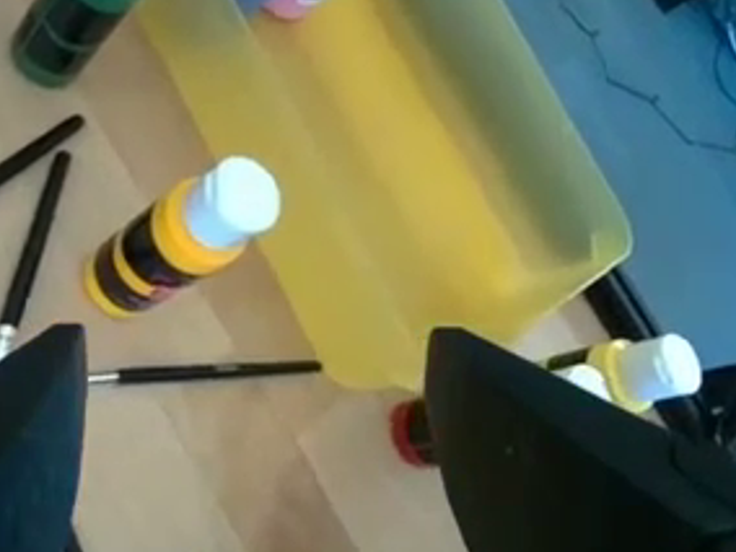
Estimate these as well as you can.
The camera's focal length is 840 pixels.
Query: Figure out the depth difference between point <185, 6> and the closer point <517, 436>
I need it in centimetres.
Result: 27.6 centimeters.
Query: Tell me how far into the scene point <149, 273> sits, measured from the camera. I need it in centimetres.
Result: 30.2 centimeters.
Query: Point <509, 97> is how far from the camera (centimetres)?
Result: 49.5 centimeters.
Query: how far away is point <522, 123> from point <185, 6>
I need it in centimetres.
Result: 21.3 centimeters.
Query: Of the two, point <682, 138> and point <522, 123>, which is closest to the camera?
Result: Point <522, 123>.
